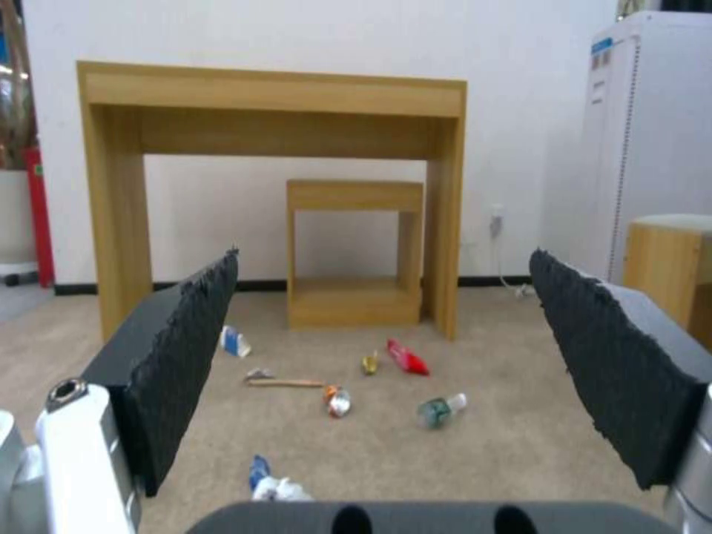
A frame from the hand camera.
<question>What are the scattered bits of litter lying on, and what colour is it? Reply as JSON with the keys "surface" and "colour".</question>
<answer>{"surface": "floor", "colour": "beige"}</answer>
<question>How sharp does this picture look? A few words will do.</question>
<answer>Somewhat soft and slightly blurry</answer>
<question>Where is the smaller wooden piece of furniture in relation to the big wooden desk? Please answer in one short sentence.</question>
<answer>The smaller wooden piece is under the big desk, towards its right side.</answer>
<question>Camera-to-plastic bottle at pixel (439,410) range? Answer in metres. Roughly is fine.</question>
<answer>I'd say 1.0 metres.</answer>
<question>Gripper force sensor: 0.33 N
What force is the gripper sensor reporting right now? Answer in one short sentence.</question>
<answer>The gripper force sensor reports 0.33 N.</answer>
